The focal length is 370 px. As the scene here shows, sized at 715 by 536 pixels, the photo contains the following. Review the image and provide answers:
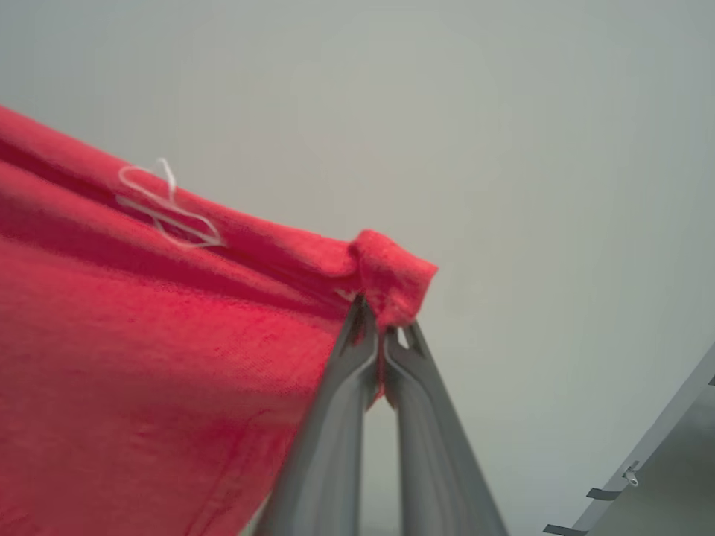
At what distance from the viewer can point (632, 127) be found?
32.0 centimetres

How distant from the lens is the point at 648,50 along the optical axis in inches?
11.73

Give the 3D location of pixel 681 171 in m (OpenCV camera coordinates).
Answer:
(0.307, -0.091, 0.327)

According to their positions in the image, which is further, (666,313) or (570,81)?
(666,313)

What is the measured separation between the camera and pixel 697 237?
350mm

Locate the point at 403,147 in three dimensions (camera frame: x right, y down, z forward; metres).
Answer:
(0.044, -0.115, 0.347)

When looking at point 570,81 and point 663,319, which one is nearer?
point 570,81

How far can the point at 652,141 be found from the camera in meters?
0.322

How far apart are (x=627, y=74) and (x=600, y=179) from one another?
0.302 ft

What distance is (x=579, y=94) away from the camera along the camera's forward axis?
0.316 meters

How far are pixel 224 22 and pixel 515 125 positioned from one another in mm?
280

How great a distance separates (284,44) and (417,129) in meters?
0.141

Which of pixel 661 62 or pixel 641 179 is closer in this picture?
pixel 661 62

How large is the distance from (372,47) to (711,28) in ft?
0.971

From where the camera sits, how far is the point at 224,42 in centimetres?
33.0

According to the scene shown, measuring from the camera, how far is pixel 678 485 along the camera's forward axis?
1.011 metres

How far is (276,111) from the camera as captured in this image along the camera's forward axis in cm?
34.8
